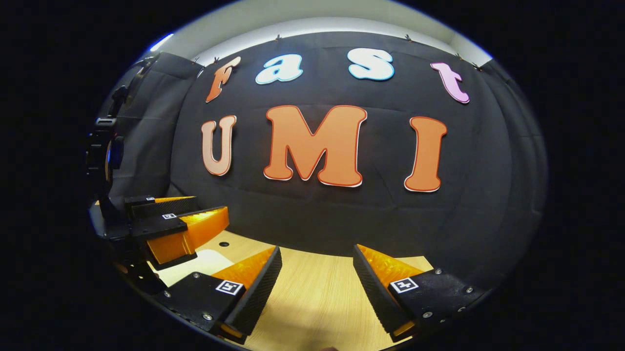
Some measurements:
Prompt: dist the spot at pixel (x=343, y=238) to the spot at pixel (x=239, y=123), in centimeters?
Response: 69.7 cm.

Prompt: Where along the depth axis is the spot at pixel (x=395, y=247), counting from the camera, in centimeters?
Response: 54.4 cm.

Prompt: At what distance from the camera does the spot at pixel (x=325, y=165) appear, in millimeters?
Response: 518 mm.

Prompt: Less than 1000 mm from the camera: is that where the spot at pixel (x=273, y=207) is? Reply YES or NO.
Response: YES.

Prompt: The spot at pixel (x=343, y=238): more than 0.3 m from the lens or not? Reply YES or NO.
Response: YES.

